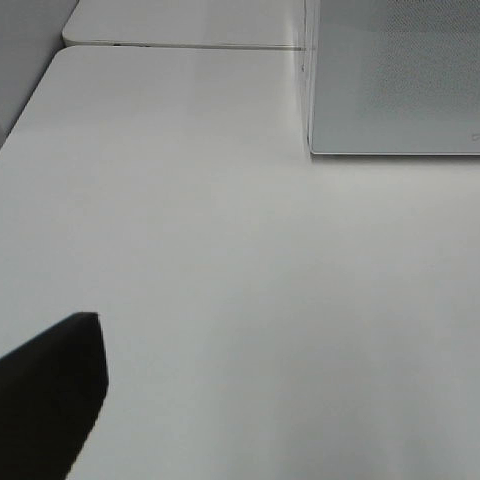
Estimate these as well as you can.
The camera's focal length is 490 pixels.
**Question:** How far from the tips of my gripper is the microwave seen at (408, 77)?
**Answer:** about 37.9 centimeters

